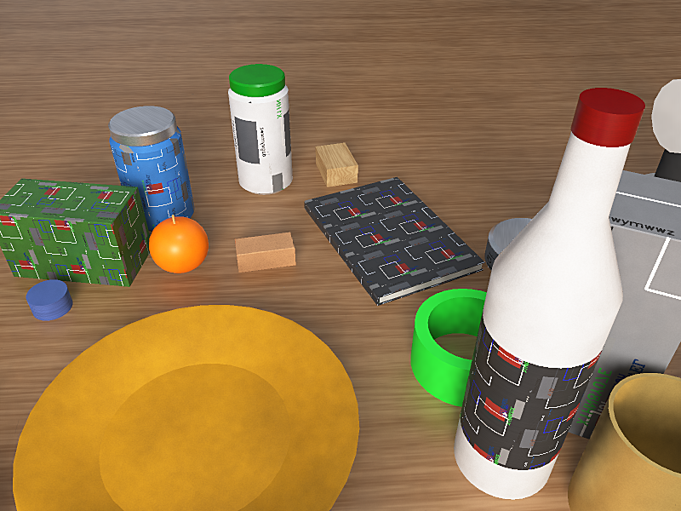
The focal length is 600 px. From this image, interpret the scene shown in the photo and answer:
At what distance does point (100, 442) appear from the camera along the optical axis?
0.48 metres

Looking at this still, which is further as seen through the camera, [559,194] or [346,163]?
[346,163]

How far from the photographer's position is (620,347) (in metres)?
0.42

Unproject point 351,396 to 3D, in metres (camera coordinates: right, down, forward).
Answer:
(0.009, 0.116, 0.492)

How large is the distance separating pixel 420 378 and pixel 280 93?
1.203 ft

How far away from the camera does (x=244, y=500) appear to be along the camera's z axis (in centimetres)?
44.3

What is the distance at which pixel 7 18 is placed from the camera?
4.229ft

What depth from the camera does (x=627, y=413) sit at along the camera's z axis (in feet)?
1.41

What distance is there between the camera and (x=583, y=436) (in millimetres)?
490

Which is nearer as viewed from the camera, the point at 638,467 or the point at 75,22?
the point at 638,467

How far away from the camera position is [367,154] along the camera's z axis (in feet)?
2.78

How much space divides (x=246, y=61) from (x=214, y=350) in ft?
2.35

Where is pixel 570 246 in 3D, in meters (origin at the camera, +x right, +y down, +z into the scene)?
(0.123, -0.005, 0.320)

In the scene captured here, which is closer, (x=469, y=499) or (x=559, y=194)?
(x=559, y=194)

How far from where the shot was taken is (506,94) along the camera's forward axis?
39.45 inches

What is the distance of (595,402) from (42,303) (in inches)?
19.81

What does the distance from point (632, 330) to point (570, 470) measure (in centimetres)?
13.1
